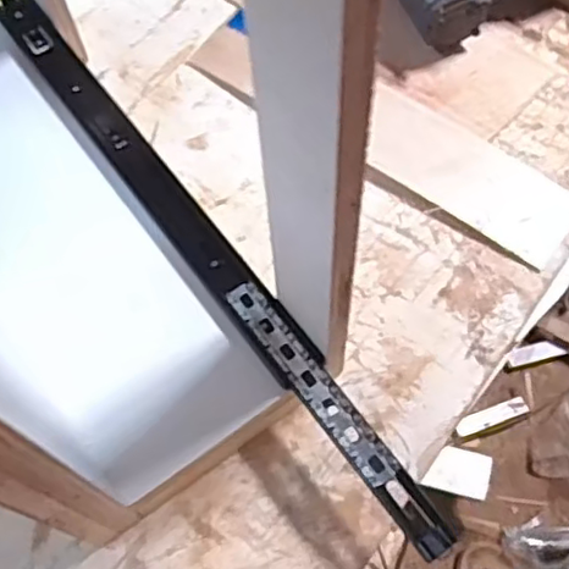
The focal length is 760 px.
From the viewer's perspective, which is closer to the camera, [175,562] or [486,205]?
[175,562]

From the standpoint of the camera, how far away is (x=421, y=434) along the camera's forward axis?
56.6cm

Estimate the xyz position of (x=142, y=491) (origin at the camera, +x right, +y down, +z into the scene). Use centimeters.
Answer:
(-9.6, 14.0, 51.5)

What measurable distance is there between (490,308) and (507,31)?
0.946 ft

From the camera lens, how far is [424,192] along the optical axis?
647 millimetres

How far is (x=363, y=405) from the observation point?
577mm

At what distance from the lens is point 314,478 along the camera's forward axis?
0.555 meters

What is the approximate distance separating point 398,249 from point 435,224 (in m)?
0.039

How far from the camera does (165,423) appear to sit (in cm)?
52.9

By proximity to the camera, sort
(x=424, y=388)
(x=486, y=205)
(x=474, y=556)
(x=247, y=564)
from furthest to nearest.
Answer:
1. (x=474, y=556)
2. (x=486, y=205)
3. (x=424, y=388)
4. (x=247, y=564)

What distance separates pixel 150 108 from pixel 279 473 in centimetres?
35.1

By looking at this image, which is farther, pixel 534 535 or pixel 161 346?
pixel 534 535

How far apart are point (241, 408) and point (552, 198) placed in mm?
322

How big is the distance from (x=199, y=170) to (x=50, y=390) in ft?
0.777

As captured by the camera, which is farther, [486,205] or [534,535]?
[534,535]

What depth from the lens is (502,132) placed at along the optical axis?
26.48 inches

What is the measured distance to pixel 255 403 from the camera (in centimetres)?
53.3

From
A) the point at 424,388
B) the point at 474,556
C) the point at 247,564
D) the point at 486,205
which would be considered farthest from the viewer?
the point at 474,556

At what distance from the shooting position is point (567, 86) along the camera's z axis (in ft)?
2.280

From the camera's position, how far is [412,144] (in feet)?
2.161

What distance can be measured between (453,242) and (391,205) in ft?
0.201

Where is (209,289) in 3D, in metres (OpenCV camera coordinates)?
(-0.055, 0.004, 0.561)

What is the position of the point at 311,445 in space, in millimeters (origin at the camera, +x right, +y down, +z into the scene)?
(20, 120, 566)
